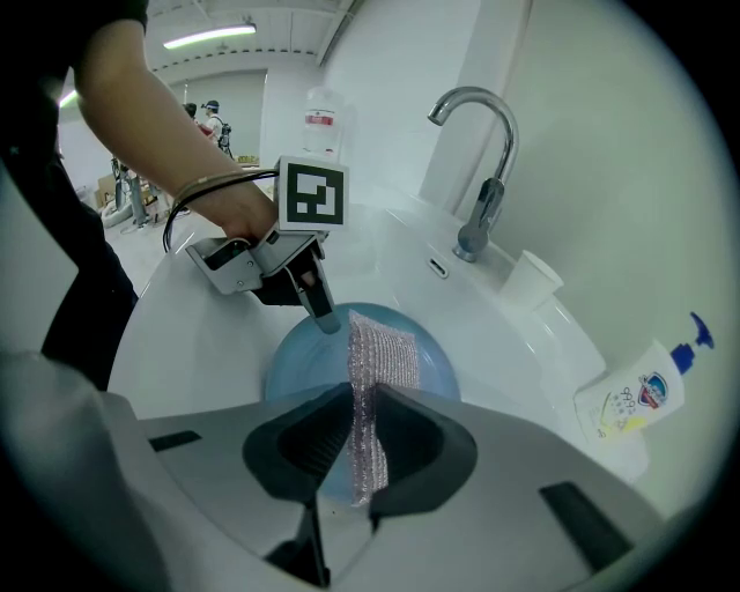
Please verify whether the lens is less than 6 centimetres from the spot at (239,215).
Nope

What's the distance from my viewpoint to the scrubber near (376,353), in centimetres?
Seen from the camera, the scrubber near (376,353) lies at a depth of 12.1 centimetres.

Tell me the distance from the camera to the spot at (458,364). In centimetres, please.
From the lens, the spot at (458,364) is about 24.8 centimetres away.

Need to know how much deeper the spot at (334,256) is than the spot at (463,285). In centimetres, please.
The spot at (334,256) sits deeper in the scene than the spot at (463,285), by 19.0 centimetres.

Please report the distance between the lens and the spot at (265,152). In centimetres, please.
From the lens, the spot at (265,152) is about 233.4 centimetres away.

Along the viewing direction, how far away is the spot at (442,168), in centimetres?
The spot at (442,168) appears at a camera distance of 40.4 centimetres.

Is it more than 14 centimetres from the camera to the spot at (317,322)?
Yep

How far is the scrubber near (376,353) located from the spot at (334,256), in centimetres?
The estimated distance from the spot at (334,256) to the scrubber near (376,353) is 36.3 centimetres.

